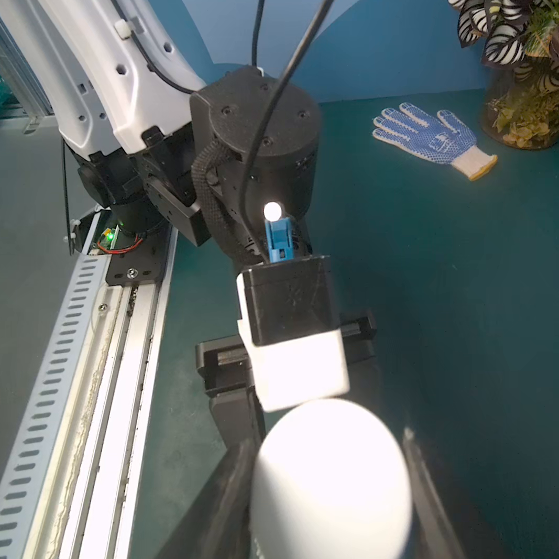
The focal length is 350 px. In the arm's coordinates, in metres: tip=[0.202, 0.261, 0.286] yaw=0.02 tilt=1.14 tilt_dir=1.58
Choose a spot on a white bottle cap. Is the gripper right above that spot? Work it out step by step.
White bottle cap: at (330, 491)
Going straight down, the gripper lands at: (338, 466)
Offset right in the picture ~ -0.003 m
Offset up in the picture ~ -0.007 m
Picture right, in the arm's axes = (cos(yaw), sin(yaw)) = (cos(0.02), sin(0.02)) = (1.000, 0.020)
Picture up, in the arm's axes = (-sin(yaw), cos(yaw)) = (-0.020, 1.000)
Move = offset right * picture right + offset up * picture up = -0.003 * (1.000, 0.020) + (-0.007) * (-0.020, 1.000) = (-0.003, -0.007) m
Target = tip + move = (0.202, 0.261) + (-0.003, -0.007) = (0.199, 0.254) m
Length of the move = sqrt((-0.003)**2 + (-0.007)**2) = 0.008 m
Lined up (within 0.02 m)? 0.008 < 0.02, so yes
